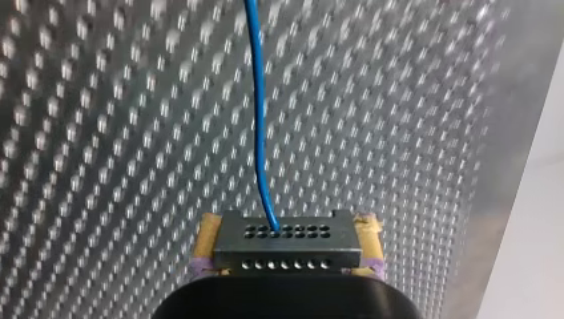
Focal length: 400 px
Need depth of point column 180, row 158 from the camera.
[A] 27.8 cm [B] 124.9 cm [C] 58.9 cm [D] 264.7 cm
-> A
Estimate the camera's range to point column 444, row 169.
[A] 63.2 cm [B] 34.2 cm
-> B
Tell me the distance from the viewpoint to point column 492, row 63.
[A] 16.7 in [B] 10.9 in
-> B
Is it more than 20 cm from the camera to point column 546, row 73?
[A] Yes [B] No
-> A
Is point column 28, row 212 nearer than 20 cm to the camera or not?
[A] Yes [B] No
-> B
